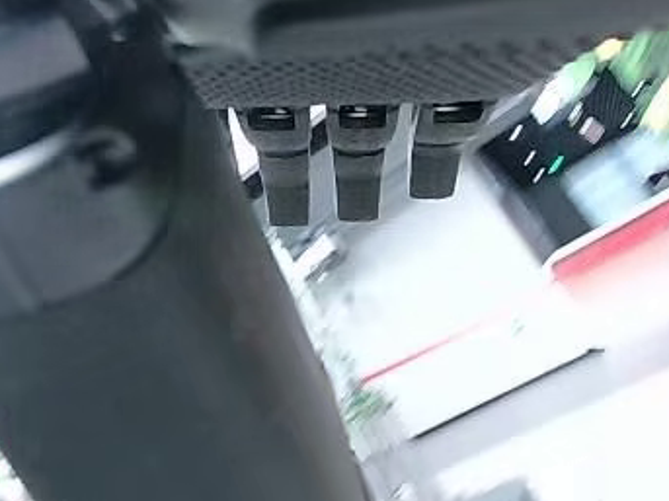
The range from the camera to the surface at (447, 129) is 14.0 centimeters.
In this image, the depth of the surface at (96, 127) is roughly 5.2 centimeters.
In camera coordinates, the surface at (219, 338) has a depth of 6.2 centimeters.
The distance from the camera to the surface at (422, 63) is 7.1 centimeters.
